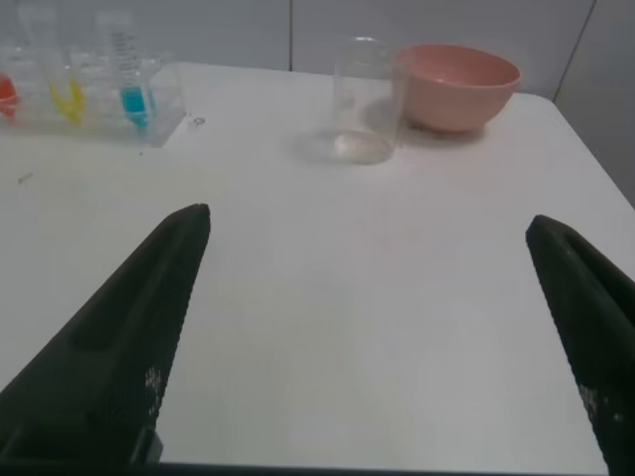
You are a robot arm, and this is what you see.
1. Guess how far the point at (621, 139) is from the lens. [centimeters] Round it. Leave out the unit.
66
2. depth from camera for the point at (402, 81)
[centimeters] Round it. Leave out the unit.
46
3. Which is the more faraway one, the point at (344, 388) or the point at (142, 159)?
point at (142, 159)
4. camera to the point at (115, 376) distance pls
[centimeters] Round it. Leave out the unit.
7
5. Estimate how far the point at (142, 159) lies from the point at (519, 315) in the physical scene. [centimeters] Round it. Leave out the unit.
38
6. Give me the range from the camera to the point at (519, 315). [centimeters] Round it. Leave out the unit.
30
7. What's the distance from my viewpoint to the point at (242, 140)? [centimeters] Round it. Leave out the unit.
48
